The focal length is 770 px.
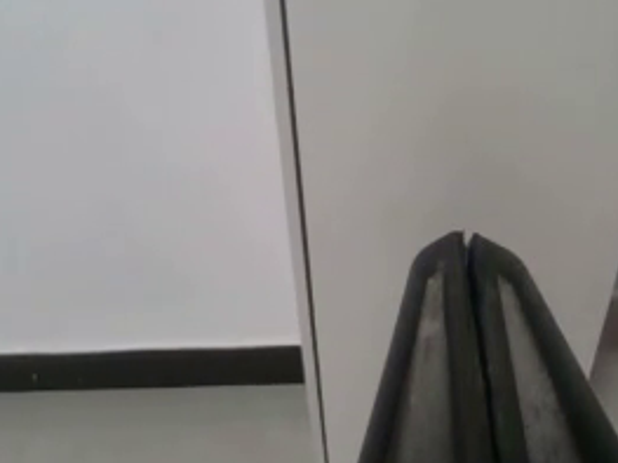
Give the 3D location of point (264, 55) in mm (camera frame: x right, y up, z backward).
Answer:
(-41, 172, -785)

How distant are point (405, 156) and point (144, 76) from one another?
1.253 feet

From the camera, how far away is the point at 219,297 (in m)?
0.992

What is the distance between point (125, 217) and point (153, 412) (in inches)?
11.75

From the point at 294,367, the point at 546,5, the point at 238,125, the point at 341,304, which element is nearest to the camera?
the point at 546,5

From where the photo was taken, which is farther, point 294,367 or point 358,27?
point 294,367

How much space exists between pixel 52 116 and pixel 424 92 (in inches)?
19.11

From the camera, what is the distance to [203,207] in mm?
906

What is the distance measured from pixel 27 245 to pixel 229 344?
0.274 m

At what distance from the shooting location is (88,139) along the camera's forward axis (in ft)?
2.812

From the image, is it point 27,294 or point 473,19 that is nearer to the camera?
point 473,19

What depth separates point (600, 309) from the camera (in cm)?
61.0

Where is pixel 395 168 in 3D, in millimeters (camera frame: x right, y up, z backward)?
(60, 42, -522)

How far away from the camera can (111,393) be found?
109.1cm

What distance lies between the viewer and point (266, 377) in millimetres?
1068

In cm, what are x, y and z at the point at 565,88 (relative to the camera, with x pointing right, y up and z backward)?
(16.5, 9.2, -48.8)

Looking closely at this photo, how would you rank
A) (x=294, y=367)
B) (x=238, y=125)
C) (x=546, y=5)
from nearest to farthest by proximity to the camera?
(x=546, y=5) → (x=238, y=125) → (x=294, y=367)

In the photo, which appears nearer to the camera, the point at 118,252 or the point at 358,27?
the point at 358,27

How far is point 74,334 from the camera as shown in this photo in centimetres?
103.8

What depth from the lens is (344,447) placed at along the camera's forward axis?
72.1 cm

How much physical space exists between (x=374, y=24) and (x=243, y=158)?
420mm

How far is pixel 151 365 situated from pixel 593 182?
70.2cm

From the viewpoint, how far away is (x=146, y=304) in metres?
1.000
